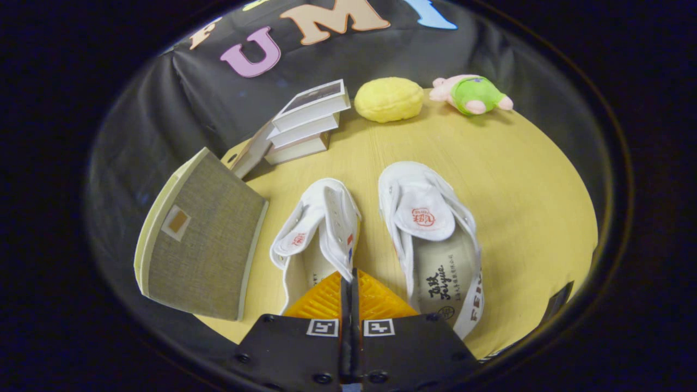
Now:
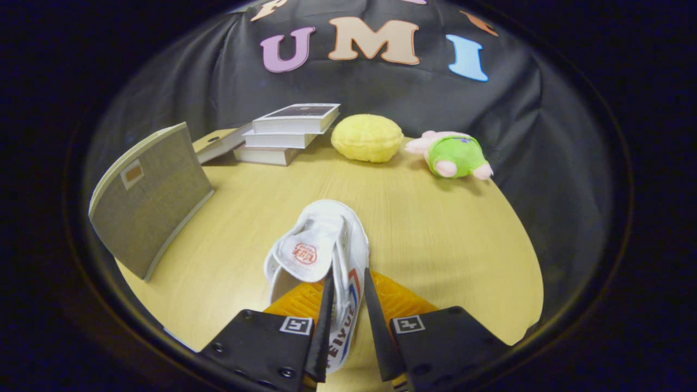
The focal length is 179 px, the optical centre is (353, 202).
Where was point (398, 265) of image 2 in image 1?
[483, 204]
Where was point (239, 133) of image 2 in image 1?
[262, 139]
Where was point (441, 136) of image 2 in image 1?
[456, 81]
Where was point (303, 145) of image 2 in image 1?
[335, 124]
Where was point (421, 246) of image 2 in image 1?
[492, 181]
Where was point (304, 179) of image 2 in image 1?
[353, 155]
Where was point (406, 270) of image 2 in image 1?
[492, 206]
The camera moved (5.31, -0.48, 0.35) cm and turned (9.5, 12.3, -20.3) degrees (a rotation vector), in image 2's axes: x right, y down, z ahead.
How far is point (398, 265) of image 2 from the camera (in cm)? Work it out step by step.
Same point in image 1: (483, 204)
Lens distortion: too large to triangulate
Estimated depth ≈ 20.7 cm
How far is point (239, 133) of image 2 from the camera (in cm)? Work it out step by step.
Same point in image 1: (262, 139)
Lens distortion: too large to triangulate
Estimated depth ≈ 38.2 cm
